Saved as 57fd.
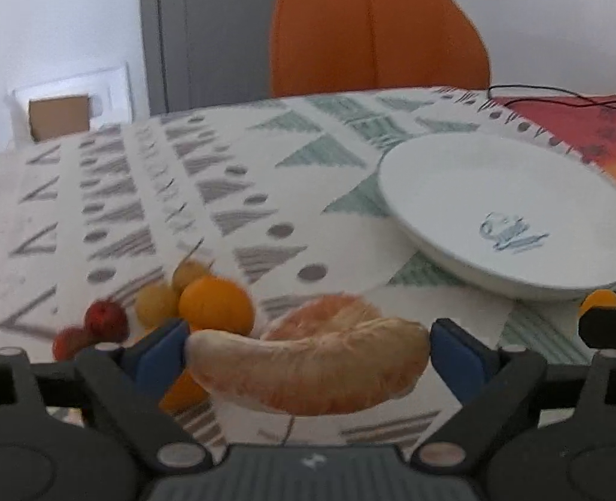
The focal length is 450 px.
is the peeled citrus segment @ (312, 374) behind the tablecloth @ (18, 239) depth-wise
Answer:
No
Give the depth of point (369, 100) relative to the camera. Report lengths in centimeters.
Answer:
53 centimeters
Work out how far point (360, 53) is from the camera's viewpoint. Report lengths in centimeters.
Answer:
79 centimeters
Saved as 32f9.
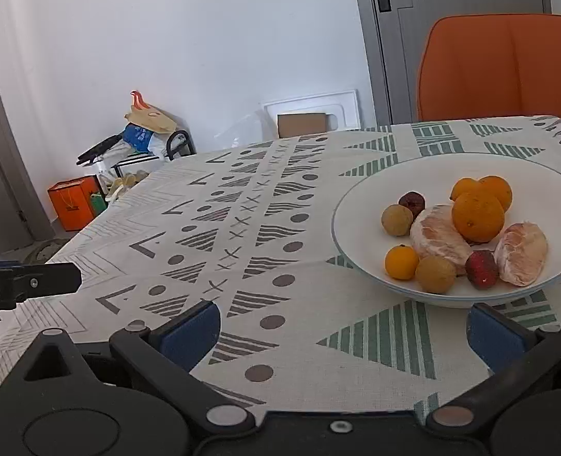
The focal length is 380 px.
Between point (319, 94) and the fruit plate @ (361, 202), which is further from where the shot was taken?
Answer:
Point (319, 94)
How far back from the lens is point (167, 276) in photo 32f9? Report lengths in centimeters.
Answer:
36 centimeters
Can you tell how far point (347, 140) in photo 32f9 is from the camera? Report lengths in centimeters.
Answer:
55 centimeters
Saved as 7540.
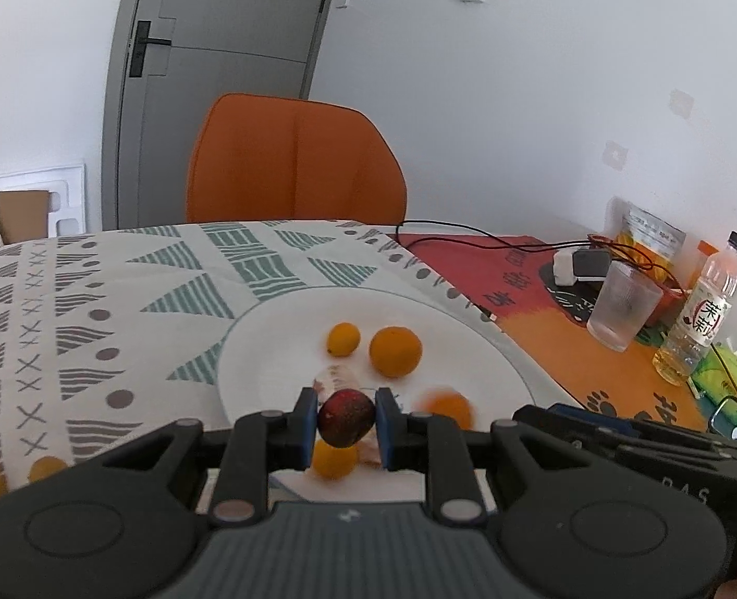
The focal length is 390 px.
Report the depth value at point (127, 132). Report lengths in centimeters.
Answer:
120 centimeters
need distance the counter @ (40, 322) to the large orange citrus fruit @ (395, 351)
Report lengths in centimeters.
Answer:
28 centimeters
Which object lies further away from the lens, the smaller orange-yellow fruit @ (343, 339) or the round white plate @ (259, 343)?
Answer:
The smaller orange-yellow fruit
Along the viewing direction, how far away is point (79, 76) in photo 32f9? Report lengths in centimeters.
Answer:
203 centimeters
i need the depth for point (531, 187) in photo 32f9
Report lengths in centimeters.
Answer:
28 centimeters
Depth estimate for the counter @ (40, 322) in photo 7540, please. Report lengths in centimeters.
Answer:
22 centimeters
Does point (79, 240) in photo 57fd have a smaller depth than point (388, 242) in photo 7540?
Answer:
Yes
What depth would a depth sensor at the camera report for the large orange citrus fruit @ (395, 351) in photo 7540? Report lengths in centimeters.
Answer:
26 centimeters
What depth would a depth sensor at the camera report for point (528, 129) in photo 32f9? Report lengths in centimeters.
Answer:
45 centimeters
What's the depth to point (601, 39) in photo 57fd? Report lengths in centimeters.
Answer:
75 centimeters
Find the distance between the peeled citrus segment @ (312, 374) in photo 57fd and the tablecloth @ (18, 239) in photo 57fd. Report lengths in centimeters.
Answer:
28 centimeters
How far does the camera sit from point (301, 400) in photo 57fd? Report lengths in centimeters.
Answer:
13 centimeters
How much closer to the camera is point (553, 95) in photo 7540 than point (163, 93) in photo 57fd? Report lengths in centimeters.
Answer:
83 centimeters
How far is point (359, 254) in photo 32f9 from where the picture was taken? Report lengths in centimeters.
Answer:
27 centimeters
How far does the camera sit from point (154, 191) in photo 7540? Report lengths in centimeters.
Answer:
140 centimeters
